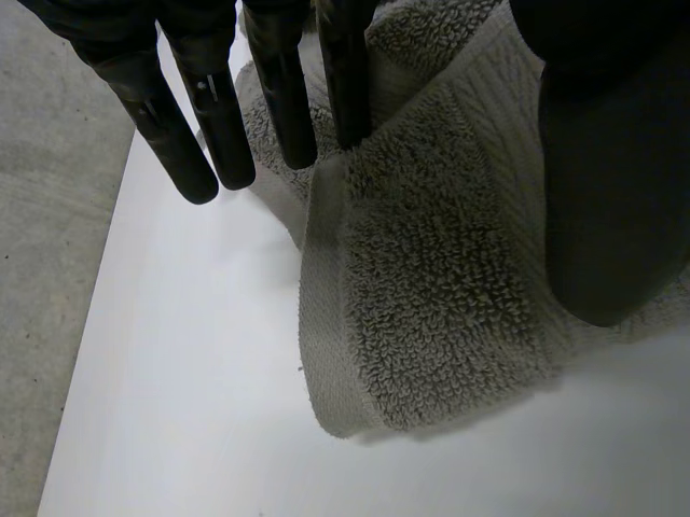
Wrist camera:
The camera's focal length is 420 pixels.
Q: How much extra distance from the camera does pixel (217, 459) have compared with pixel (597, 379)? Tell me briefly.
A: 0.111 m.
Q: Pixel (210, 470) and pixel (421, 463): distance? Tell me briefly.
A: approx 0.139 m
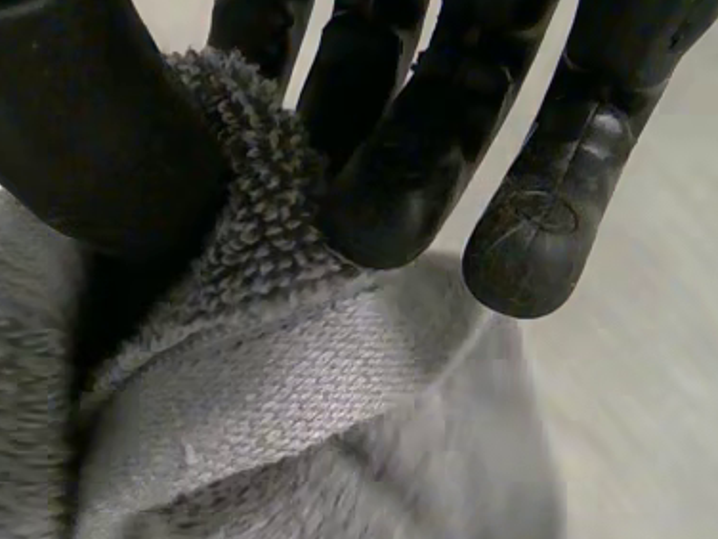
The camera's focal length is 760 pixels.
Q: Pixel (680, 325) and pixel (669, 350): distance? Tell me briefly.
A: approx 0.019 m
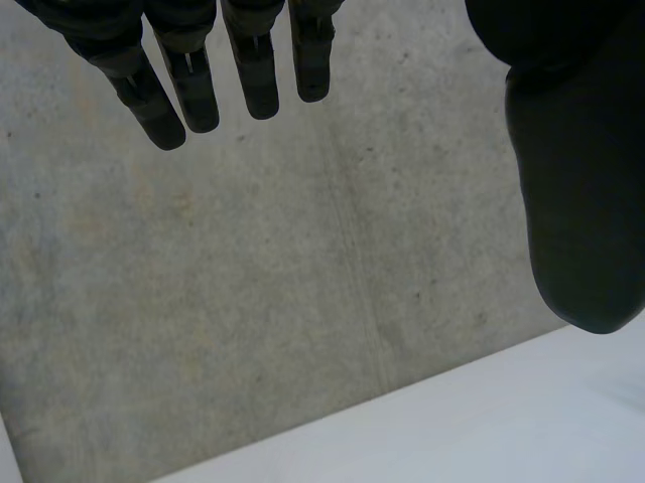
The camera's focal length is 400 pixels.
Q: Pixel (290, 129) and pixel (155, 152): distance? Tell me briefly.
A: approx 0.214 m
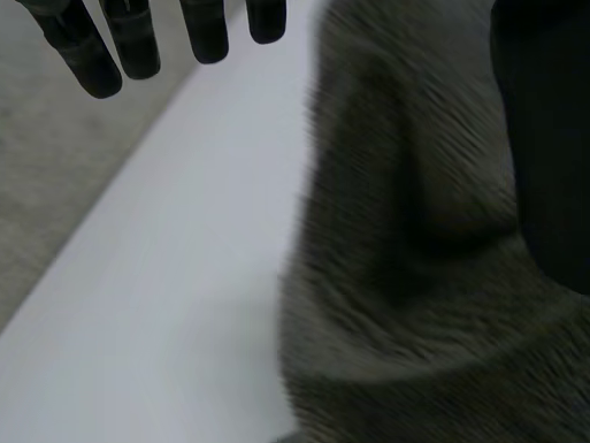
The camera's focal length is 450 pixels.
Q: Pixel (163, 31) and pixel (198, 67): distance? Tell me briefly.
A: approx 0.082 m
